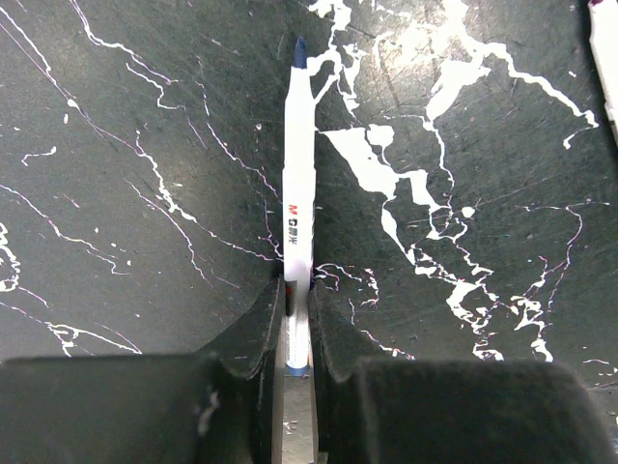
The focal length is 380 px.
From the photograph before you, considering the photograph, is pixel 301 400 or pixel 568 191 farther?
pixel 301 400

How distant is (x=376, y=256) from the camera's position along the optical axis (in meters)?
0.141

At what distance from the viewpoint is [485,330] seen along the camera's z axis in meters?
0.167

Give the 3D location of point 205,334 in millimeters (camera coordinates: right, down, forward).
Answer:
(-43, 44, 166)

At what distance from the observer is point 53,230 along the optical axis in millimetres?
131

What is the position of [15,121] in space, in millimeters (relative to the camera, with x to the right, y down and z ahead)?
(-83, -33, 108)

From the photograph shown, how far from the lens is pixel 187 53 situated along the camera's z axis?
98 mm

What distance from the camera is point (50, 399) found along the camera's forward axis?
0.031 metres

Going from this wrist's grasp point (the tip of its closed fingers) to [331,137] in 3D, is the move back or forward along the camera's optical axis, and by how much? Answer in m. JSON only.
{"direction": "back", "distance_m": 0.037}

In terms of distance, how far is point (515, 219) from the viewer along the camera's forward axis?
0.131m

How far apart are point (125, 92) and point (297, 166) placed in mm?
52

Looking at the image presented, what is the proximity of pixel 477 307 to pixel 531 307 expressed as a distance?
0.92 inches

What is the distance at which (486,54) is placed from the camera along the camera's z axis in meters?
0.099

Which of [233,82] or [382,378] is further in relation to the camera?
[233,82]

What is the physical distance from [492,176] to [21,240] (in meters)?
0.163

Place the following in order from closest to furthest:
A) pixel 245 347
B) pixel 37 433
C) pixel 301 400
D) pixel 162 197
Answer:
pixel 37 433
pixel 245 347
pixel 162 197
pixel 301 400

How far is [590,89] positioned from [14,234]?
0.188 meters

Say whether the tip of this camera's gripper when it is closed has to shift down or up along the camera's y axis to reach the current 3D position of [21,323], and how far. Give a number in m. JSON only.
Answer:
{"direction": "down", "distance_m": 0.019}

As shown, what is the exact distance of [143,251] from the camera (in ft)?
0.452

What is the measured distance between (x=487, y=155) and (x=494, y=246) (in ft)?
0.127

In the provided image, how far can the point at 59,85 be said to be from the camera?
0.336 feet

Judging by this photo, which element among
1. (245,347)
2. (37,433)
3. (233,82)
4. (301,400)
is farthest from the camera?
(301,400)

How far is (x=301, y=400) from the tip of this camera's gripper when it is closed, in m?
0.085

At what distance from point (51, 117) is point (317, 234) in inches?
3.47

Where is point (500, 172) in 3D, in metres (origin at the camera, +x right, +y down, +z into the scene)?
(0.063, -0.020, 0.120)

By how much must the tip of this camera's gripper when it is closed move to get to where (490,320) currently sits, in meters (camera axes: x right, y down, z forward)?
(0.083, 0.018, 0.014)

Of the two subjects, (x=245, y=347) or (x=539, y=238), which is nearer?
(x=245, y=347)
